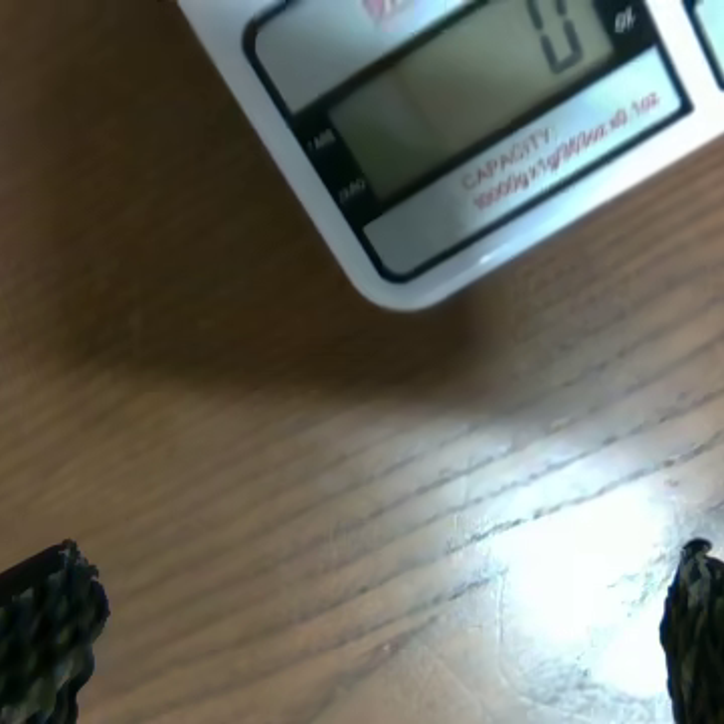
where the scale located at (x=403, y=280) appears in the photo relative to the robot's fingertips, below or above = Above.
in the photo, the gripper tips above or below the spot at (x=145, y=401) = Below.
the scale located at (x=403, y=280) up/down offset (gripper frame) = Up 3 cm.
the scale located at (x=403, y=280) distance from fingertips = 6 cm.
